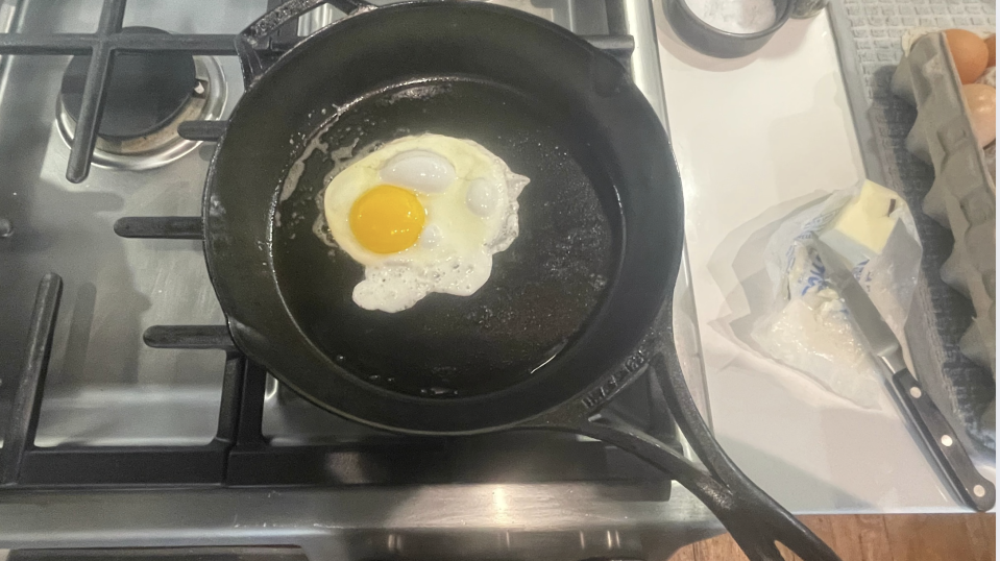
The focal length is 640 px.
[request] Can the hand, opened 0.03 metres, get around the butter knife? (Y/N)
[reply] Y
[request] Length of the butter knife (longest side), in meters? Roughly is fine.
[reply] 0.20
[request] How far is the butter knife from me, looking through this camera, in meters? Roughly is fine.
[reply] 0.40
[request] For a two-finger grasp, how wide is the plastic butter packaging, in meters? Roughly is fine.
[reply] 0.10
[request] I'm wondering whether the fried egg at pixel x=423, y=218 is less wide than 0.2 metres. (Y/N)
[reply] Y
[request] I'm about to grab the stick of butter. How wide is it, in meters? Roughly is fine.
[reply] 0.03
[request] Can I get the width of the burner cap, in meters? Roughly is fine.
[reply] 0.08
